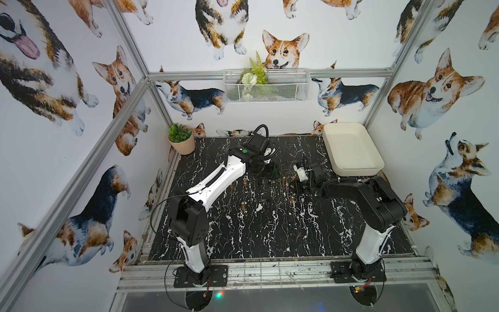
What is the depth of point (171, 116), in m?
1.142
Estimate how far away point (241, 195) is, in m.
0.979
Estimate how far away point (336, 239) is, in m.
0.843
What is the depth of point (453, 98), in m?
0.689
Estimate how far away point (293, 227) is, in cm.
87.8
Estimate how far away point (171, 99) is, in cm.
106.2
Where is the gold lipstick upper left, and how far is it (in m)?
(246, 187), 1.011 m
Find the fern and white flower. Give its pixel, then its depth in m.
(254, 78), 0.827 m
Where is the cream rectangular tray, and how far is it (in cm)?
(347, 144), 110.6 cm
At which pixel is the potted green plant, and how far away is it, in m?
(181, 137), 1.051 m
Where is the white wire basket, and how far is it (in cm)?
(247, 85), 85.9 cm
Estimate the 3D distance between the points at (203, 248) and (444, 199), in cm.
87.3
